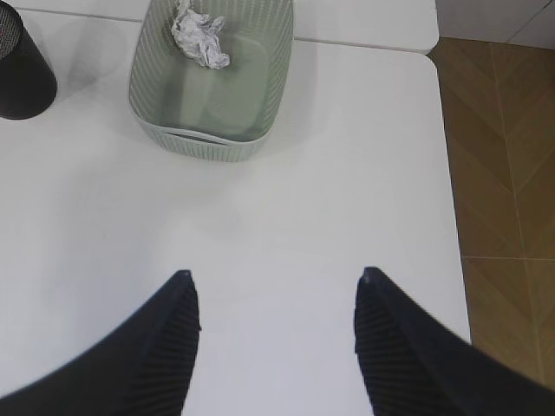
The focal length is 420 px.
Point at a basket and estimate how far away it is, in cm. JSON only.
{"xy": [212, 114], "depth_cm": 52.0}
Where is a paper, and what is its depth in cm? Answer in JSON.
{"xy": [195, 32], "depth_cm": 48.6}
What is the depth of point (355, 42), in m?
0.58
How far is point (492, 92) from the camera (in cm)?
143.0
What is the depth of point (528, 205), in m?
1.33
